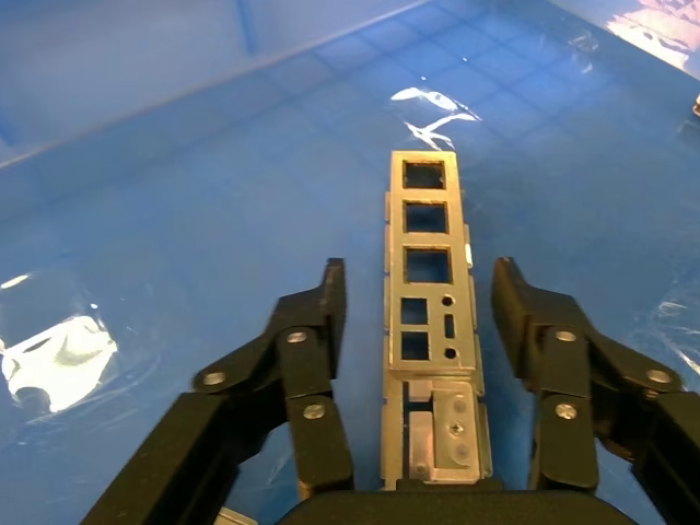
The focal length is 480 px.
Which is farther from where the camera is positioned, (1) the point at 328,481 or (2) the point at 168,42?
(2) the point at 168,42

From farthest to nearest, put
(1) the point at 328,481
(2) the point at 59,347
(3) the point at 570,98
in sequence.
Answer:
(3) the point at 570,98, (2) the point at 59,347, (1) the point at 328,481

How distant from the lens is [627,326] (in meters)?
0.174

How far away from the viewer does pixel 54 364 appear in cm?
17.4

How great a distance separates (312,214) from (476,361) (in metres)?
0.099

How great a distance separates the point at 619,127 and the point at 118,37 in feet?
0.874

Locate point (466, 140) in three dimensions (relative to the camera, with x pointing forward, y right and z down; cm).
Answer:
(22.9, 5.7, -6.0)

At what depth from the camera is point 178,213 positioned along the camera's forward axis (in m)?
0.209

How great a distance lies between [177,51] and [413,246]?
0.586 feet

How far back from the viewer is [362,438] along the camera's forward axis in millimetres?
156

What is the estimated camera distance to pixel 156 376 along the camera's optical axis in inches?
6.71

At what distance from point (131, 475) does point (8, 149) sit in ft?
0.679

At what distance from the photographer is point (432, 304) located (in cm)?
15.0

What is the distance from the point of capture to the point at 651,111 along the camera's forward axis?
239 mm

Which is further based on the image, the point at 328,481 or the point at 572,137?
the point at 572,137

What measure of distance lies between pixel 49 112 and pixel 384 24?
7.17 inches

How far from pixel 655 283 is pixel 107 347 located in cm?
21.2

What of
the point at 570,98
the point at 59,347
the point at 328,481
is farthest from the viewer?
the point at 570,98

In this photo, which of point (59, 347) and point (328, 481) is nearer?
point (328, 481)

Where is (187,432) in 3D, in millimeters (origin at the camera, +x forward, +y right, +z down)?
(93, -31, 32)

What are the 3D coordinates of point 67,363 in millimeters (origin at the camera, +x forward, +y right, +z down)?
(175, -98, 36)

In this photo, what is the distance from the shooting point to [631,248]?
0.632 ft

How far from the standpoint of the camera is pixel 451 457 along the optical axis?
0.127 meters
